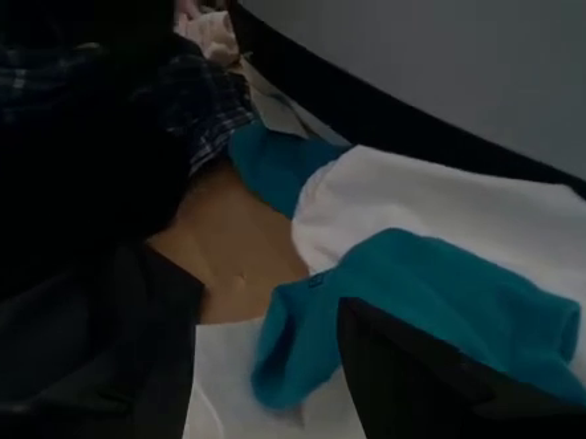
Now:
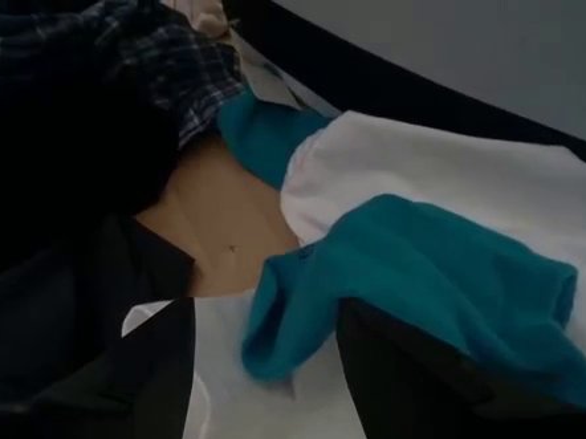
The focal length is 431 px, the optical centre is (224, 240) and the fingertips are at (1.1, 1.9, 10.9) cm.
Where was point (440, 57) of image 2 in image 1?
[447, 98]
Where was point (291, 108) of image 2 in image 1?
[300, 137]
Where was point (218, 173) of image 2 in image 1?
[228, 201]
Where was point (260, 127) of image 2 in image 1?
[271, 156]
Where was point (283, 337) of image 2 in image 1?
[292, 366]
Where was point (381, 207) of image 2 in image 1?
[390, 240]
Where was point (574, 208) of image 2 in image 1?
[578, 246]
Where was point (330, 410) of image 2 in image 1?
out of view
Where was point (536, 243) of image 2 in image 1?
[541, 280]
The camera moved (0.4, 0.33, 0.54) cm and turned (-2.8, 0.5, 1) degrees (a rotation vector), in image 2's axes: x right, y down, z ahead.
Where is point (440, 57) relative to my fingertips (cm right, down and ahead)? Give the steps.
Same point in image 1: (447, 98)
Lens distortion: small
Without the rotation = (447, 98) rotated by (2.8, -0.5, -1) degrees = (443, 71)
Parallax in y = 71 − 57 = 14 px
Pixels from centre = 71 − 240 = -169 px
Depth = (focal length × move down − pixels from centre × move ahead) / parallax = (431 × 0.33 − (-169) × 0.54) / 14 = (142.23 − (-91.26)) / 14 = 233.49 / 14 = 16.7 cm
Right of the camera = (x − centre x) × depth / focal length = (440 − 224) × 16.7 / 431 = 8.4 cm
Down from the camera = (y − centre y) × depth / focal length = (57 − 240) × 16.7 / 431 = -7.1 cm
From the fingertips = (right, down, depth) − fingertips = (8.4, -7.1, 16.7) − (1.1, 1.9, 10.9) = (7.3, -9.0, 5.8) cm
Would closing now pinch that exact spot? no
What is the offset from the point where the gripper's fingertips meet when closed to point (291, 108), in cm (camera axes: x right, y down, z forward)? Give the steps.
Same point in image 1: (300, 137)
Lens distortion: small
Without the rotation = (300, 137) rotated by (2.8, -0.5, -1) degrees = (295, 113)
Parallax in y = 113 − 108 = 5 px, too small to triangulate
Estimated depth ≈ 32.3 cm
Right of the camera = (x − centre x) × depth / focal length = (291 − 224) × 32.3 / 431 = 5.0 cm
Down from the camera = (y − centre y) × depth / focal length = (108 − 240) × 32.3 / 431 = -9.9 cm
From the fingertips = (right, down, depth) − fingertips = (5.0, -9.9, 32.3) − (1.1, 1.9, 10.9) = (3.9, -11.8, 21.4) cm
Would closing now pinch that exact spot? no
